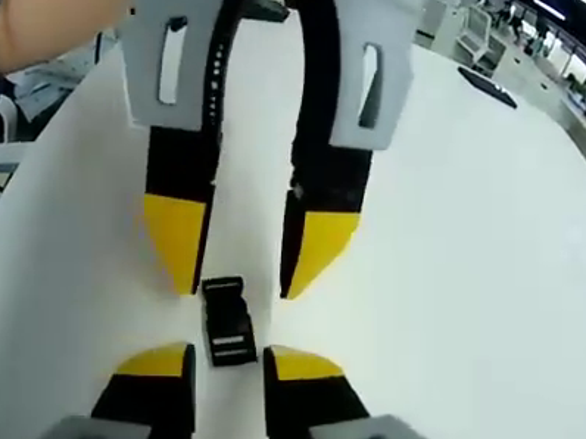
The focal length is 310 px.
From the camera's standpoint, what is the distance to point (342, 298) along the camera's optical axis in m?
0.156

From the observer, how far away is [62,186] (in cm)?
14.8

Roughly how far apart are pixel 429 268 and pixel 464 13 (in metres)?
3.242

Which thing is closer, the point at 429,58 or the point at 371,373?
the point at 371,373

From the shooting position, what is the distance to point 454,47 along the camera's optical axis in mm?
2436

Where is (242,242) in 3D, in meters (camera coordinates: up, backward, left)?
(-0.012, -0.160, 0.026)

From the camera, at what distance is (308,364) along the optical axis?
9.1 centimetres

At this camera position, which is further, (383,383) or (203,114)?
(383,383)

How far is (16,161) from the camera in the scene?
0.363 meters

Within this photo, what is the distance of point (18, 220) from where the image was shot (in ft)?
0.414

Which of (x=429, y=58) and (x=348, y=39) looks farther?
(x=429, y=58)

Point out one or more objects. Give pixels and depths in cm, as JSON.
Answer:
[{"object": "buckle", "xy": [226, 320], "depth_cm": 12.5}]

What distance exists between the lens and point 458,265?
7.51 inches

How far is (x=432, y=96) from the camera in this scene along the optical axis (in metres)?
0.352

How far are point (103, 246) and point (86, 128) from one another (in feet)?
0.344

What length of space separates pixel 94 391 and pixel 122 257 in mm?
68

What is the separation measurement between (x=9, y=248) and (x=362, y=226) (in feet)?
0.679

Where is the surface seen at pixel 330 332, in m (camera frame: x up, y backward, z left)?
(-0.054, -0.143, -0.020)
